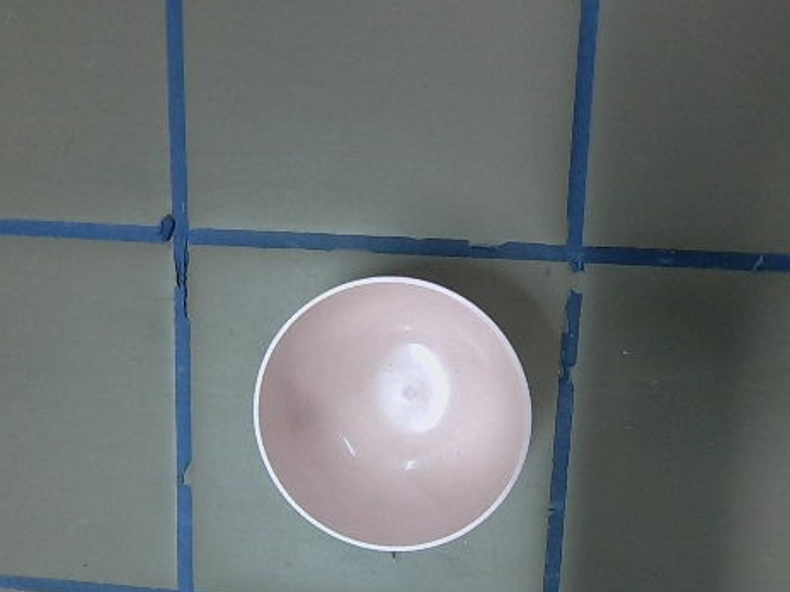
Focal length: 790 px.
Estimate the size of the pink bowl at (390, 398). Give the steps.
Actual span: about 14.8 cm
Edge pixels: (256, 414), (530, 414)
Span in the image = 530 - 256 = 274 px
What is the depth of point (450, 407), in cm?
47.7
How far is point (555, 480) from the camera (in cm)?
48.9
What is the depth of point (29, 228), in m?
0.488
